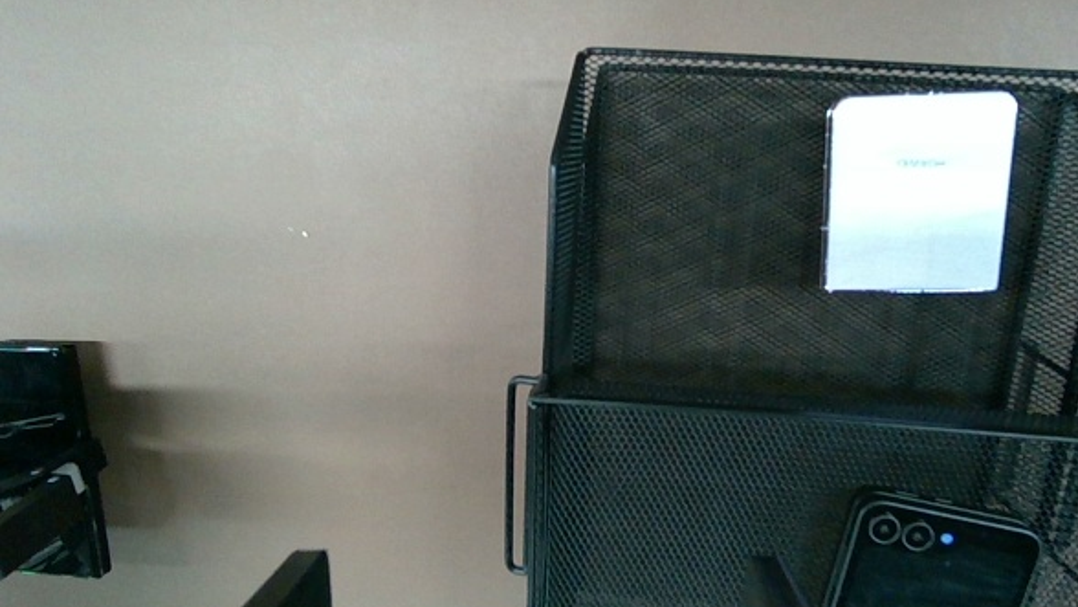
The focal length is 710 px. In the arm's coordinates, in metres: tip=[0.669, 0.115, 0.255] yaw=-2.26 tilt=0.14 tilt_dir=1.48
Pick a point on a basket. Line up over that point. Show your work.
Basket: pixel (550, 422)
Where the gripper would land: (595, 404)
Error right in the picture ≈ -0.018 m
Error up in the picture ≈ -0.006 m
Picture right, in the arm's axes = (cos(yaw), sin(yaw)) = (cos(-2.26), sin(-2.26)) = (-0.636, -0.772)
Picture up, in the arm's axes = (-sin(yaw), cos(yaw)) = (0.772, -0.636)
Move = error right × picture right + error up × picture up = -0.018 × (-0.636, -0.772) + (-0.006) × (0.772, -0.636) = (0.007, 0.018) m
New position = tip + move = (0.669, 0.115) + (0.007, 0.018) = (0.676, 0.133) m
Distance to move = √(0.007² + 0.018²) = 0.019 m
Lined up before moving (within 0.02 m)? 0.019 < 0.02, so yes
